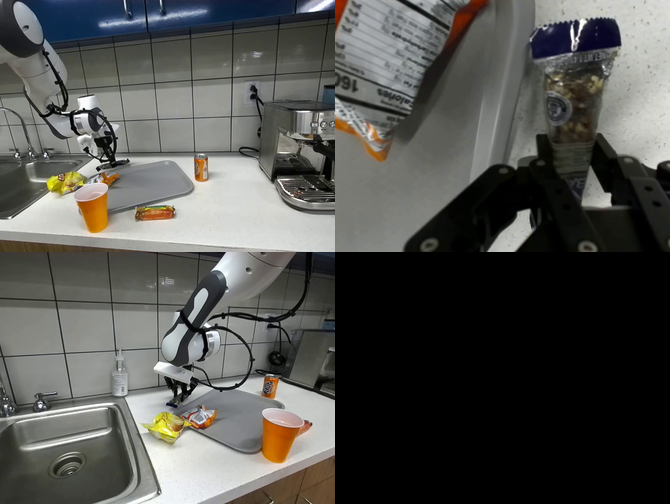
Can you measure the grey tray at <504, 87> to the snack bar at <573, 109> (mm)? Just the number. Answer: 45
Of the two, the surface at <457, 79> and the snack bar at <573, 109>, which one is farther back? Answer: surface at <457, 79>
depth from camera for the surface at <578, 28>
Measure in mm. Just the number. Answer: 112
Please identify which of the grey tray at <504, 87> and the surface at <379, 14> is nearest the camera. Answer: surface at <379, 14>
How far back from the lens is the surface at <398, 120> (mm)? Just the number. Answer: 134
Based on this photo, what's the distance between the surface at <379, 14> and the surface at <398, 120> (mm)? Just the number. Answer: 50
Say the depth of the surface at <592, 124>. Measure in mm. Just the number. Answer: 138
